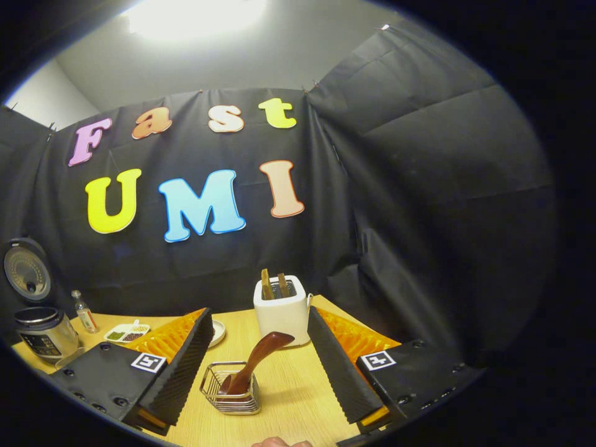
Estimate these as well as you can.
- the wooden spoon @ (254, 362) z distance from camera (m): 0.183
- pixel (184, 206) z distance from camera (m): 0.739
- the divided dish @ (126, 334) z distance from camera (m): 0.377
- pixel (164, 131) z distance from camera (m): 0.739
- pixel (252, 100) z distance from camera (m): 1.006
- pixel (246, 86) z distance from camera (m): 1.145
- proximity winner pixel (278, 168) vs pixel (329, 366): pixel (329, 366)
